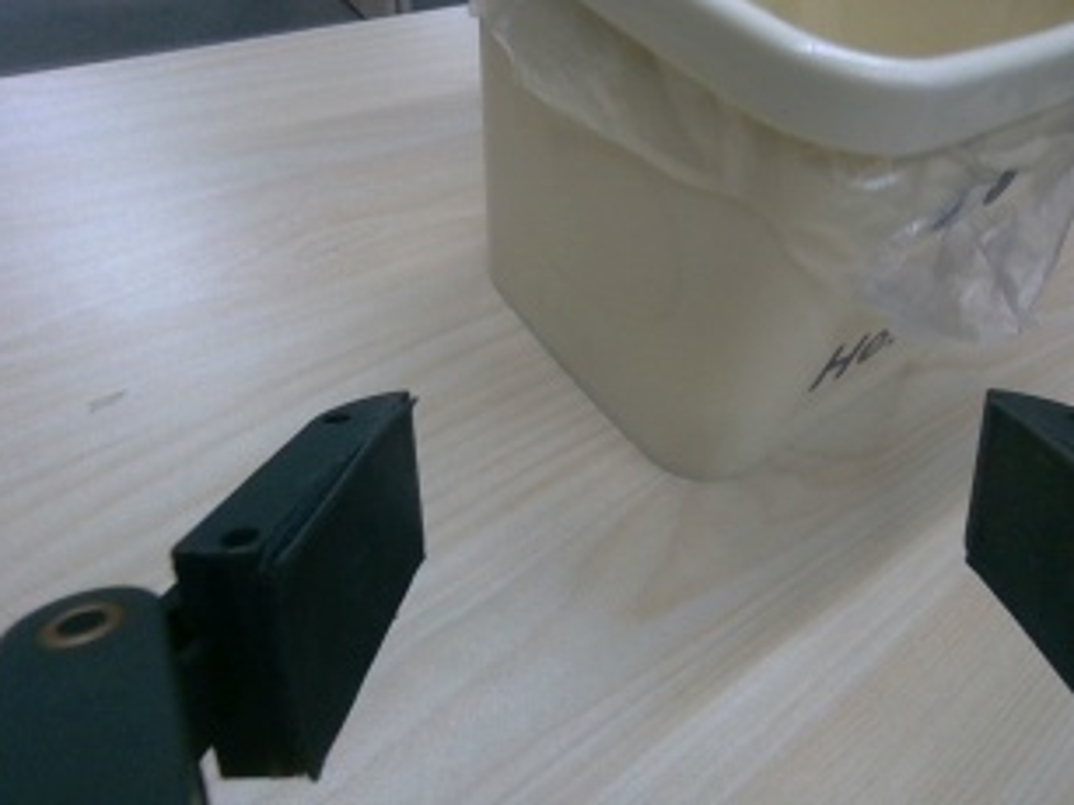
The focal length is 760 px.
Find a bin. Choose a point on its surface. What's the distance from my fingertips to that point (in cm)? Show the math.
Where the fingertips would meet: pixel (705, 435), depth ≈ 11.4 cm
Bin: pixel (774, 211), depth ≈ 16.6 cm
Ahead = object depth - fingertip depth = 16.6 - 11.4 = 5.2 cm
Right of the fingertips ≈ 2.0 cm
Down from the fingertips ≈ -4.5 cm
Straight-line distance = √(ahead² + right² + down²) = √(5.2² + 2.0² + (-4.5)²) = 7.2 cm
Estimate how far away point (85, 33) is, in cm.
150.8
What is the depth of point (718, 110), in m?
0.160
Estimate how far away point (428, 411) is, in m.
0.258
